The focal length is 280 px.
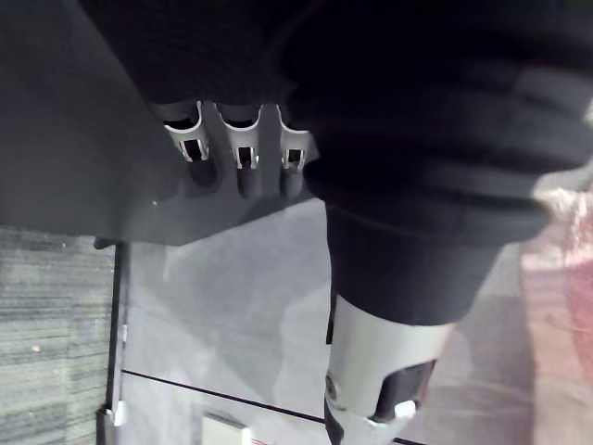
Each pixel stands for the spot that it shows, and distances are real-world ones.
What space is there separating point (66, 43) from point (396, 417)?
18.9cm

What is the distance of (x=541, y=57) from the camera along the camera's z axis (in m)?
0.037

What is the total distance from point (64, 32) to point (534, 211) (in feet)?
0.541

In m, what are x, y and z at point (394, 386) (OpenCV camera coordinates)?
(0.024, 0.042, 0.076)

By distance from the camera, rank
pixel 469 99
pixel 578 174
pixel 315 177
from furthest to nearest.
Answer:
pixel 578 174 → pixel 315 177 → pixel 469 99

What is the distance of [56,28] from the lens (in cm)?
10.6

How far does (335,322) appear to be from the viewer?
0.085m

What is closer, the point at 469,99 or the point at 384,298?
the point at 469,99

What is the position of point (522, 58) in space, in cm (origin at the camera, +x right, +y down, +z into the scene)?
(2.9, -2.3, 3.7)

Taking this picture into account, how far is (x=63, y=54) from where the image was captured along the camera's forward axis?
0.386 ft

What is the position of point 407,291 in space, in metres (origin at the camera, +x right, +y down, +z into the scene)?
(0.022, 0.013, 0.059)

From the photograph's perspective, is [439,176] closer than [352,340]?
Yes

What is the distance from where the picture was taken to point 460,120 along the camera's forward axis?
0.042 meters

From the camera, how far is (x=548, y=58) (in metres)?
0.037

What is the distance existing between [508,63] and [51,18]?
147mm

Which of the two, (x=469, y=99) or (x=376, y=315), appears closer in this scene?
(x=469, y=99)

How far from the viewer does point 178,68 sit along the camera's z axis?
61 millimetres

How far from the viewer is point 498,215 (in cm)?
4.8

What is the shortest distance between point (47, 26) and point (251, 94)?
10.7cm

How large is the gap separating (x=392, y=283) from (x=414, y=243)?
11 millimetres

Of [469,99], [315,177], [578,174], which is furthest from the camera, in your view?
[578,174]

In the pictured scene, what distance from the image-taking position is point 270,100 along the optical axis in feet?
0.214

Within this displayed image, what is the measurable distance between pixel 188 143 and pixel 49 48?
63 millimetres
